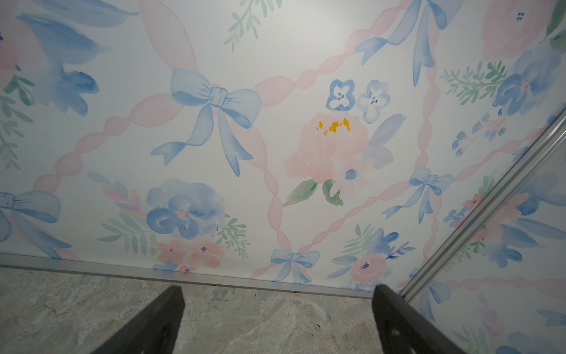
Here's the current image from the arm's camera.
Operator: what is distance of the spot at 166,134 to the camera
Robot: Depth: 34.0 cm.
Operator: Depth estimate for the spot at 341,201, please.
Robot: Around 49.3 cm.
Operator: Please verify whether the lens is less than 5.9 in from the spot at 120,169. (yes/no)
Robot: no
